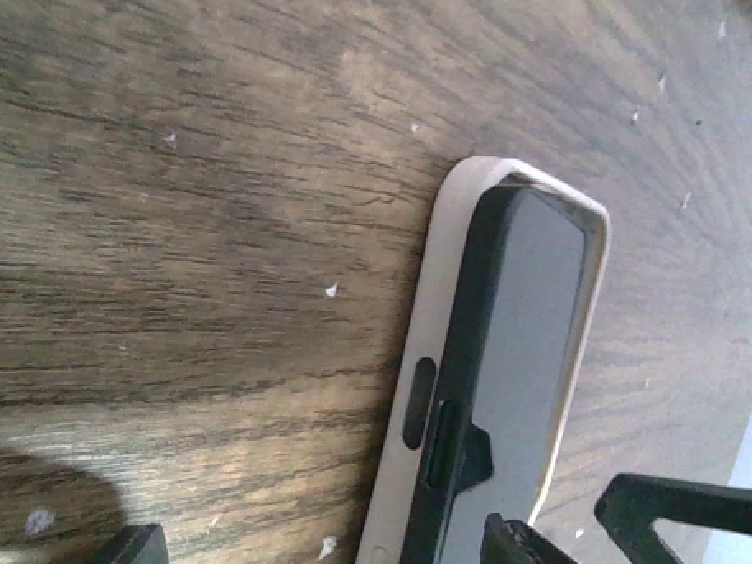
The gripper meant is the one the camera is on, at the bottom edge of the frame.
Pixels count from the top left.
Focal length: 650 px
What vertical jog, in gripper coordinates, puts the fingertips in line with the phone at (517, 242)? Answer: up 3.5 centimeters
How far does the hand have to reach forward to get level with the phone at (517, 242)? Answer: approx. 4.4 centimeters
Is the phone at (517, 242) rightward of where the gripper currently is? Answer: yes
